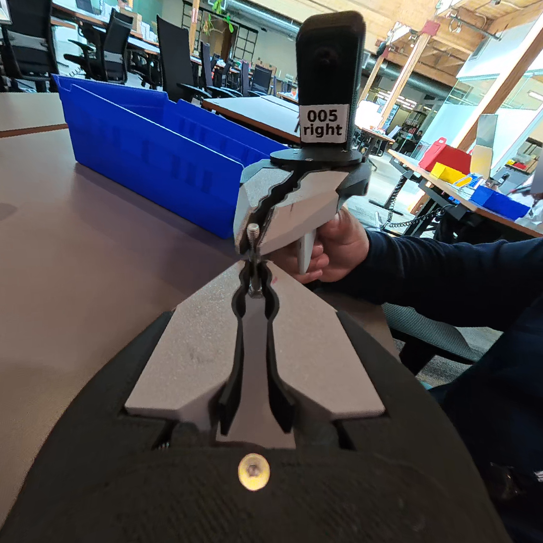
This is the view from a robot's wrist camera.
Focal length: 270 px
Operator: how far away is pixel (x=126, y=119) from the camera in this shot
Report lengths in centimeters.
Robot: 31.9
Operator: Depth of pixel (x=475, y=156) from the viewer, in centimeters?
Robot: 241.7
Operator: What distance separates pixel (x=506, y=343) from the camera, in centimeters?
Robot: 31.5
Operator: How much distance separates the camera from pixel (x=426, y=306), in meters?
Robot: 0.392
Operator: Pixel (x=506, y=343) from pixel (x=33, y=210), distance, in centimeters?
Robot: 54.2
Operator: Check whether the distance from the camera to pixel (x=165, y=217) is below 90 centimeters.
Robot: Yes.
